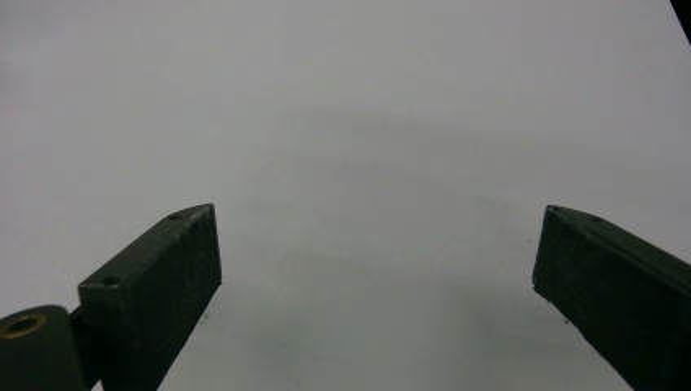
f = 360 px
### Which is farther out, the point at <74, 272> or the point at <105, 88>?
point at <105, 88>

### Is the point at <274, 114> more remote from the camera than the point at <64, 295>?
yes

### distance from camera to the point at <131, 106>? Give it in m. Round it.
0.16

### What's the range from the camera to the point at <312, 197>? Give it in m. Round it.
0.13

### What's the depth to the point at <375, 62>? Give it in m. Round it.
0.17

